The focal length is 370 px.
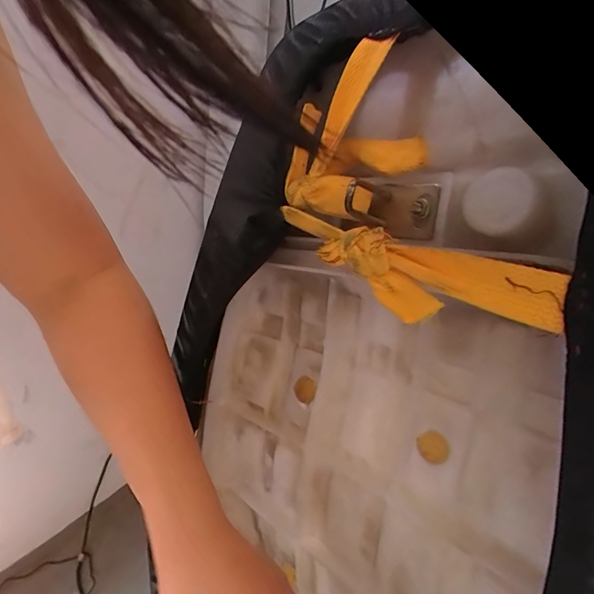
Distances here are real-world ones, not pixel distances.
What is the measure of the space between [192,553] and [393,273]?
192 millimetres

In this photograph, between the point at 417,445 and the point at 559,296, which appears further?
the point at 417,445

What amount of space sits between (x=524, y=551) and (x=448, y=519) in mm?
38

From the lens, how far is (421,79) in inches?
8.15

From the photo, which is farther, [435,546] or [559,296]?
[435,546]

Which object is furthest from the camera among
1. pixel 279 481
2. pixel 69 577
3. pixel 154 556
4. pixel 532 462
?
pixel 69 577

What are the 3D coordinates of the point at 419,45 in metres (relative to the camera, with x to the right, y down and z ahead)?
(0.072, -0.147, 0.216)

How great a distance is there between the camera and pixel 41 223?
0.741 feet

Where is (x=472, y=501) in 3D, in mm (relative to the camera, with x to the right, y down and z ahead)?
(97, 113, 204)

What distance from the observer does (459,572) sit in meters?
0.206

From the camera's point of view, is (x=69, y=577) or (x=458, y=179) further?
(x=69, y=577)

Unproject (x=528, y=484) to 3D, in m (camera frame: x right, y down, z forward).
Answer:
(0.117, 0.095, 0.187)

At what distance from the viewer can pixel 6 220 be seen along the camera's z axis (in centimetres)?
21.7

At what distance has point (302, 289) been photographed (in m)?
0.288

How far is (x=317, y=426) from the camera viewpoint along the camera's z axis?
27.9 cm

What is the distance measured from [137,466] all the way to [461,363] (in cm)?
21.1

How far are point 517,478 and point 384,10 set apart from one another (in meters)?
0.260

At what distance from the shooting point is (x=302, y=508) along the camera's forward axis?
0.286 m

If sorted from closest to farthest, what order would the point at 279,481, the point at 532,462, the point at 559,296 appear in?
the point at 559,296
the point at 532,462
the point at 279,481

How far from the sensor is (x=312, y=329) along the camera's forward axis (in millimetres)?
292

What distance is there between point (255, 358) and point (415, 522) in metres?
0.170

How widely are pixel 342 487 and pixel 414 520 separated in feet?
0.178

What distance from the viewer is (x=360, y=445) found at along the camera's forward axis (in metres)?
0.256
